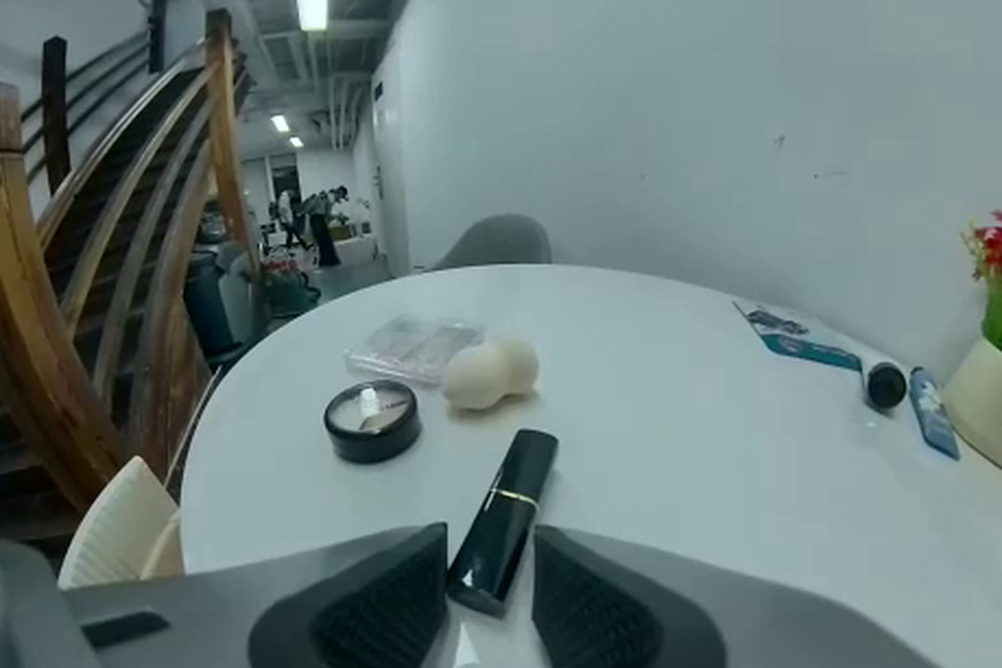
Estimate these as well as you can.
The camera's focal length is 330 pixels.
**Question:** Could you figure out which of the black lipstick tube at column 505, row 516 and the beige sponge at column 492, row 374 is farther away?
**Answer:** The beige sponge.

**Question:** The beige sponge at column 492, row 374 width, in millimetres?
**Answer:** Approx. 34 millimetres.

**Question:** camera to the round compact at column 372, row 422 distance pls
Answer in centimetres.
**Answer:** Approx. 15.8 centimetres.

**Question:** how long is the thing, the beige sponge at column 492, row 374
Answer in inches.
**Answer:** Approx. 2.2 inches.

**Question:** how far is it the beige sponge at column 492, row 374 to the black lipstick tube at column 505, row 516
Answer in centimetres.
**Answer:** Approx. 8.2 centimetres.

